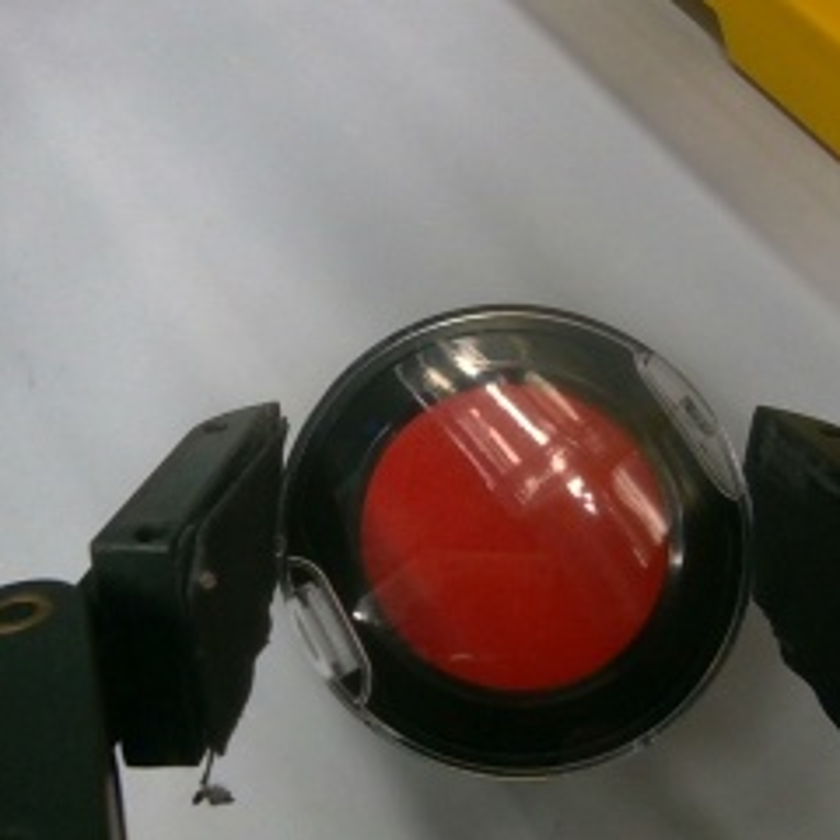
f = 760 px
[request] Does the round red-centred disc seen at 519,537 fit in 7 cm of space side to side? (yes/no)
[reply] Yes
